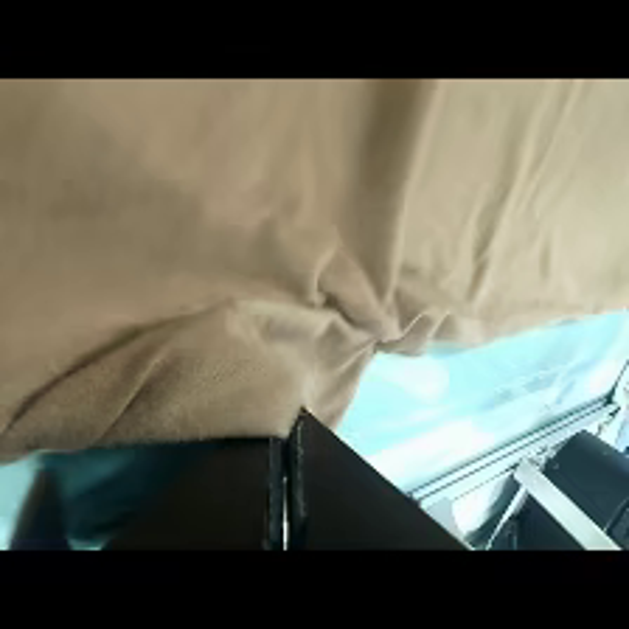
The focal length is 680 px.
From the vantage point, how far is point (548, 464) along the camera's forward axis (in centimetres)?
66.6

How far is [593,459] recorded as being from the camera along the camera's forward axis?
64.9 centimetres

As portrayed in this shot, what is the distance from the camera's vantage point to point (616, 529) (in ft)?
1.997

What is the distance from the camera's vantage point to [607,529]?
0.604 metres

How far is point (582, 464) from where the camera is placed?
65.0 centimetres

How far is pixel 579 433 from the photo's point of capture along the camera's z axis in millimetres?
684

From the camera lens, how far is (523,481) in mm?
637
